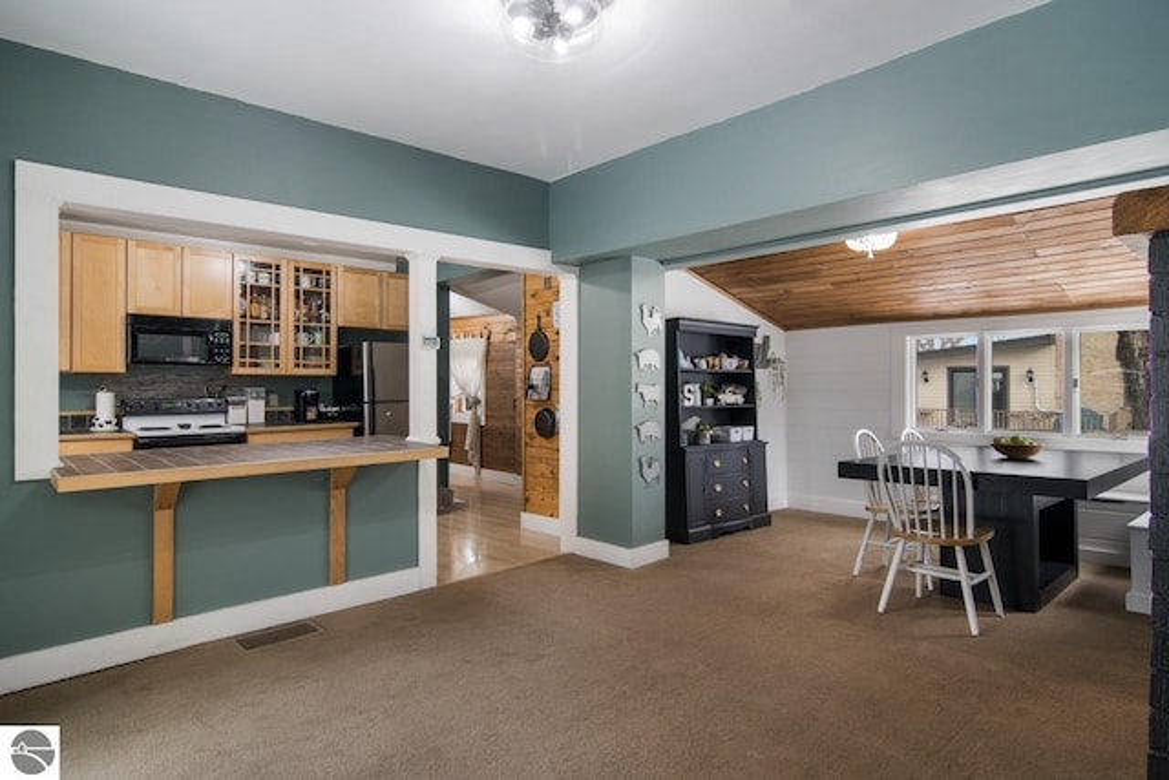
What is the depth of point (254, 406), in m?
5.469
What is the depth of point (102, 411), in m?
4.707
